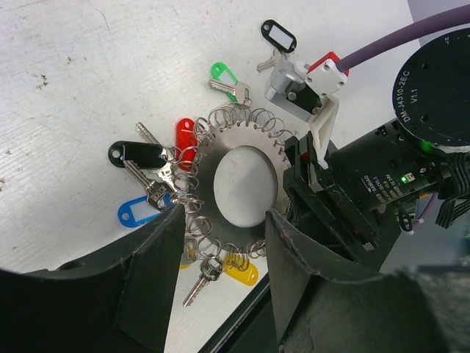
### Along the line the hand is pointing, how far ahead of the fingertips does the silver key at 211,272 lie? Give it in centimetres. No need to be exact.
3

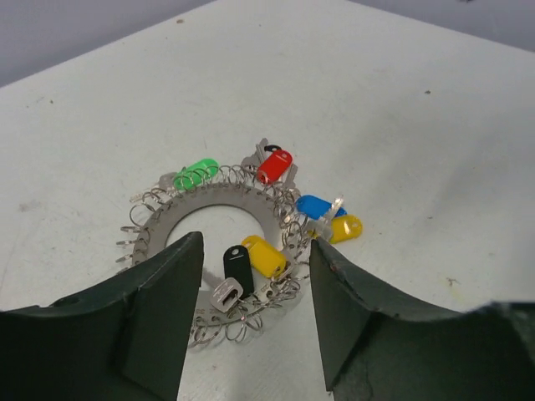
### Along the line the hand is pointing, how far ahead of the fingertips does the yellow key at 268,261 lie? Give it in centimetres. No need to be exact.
5

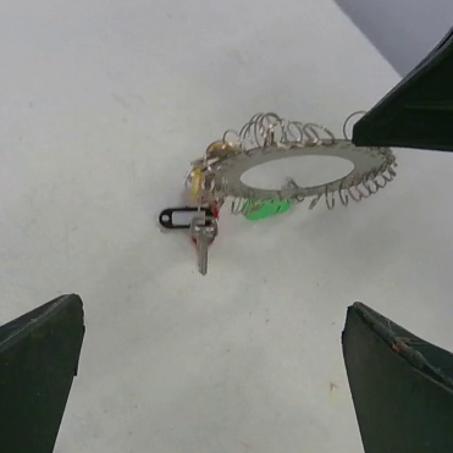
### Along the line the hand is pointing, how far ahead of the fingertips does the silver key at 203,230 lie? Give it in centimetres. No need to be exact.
22

